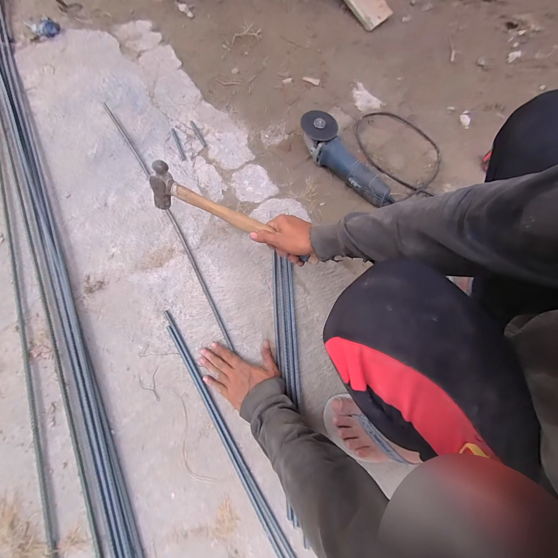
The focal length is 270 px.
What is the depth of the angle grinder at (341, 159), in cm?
70.3
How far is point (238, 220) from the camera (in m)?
0.485
